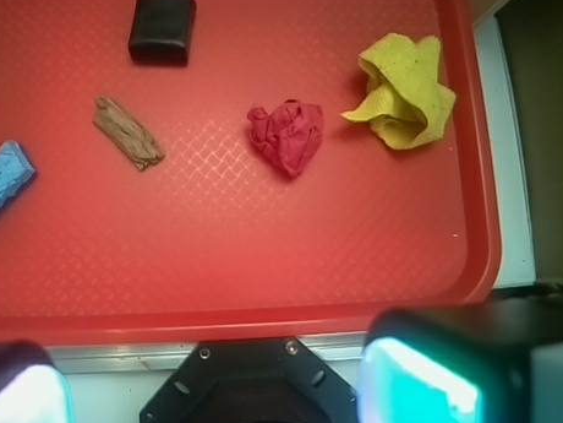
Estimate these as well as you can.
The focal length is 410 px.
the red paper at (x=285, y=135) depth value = 0.28 m
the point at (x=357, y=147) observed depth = 0.32 m
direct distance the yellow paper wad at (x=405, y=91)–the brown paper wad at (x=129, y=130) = 0.19 m
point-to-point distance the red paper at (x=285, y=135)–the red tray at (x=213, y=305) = 0.13 m
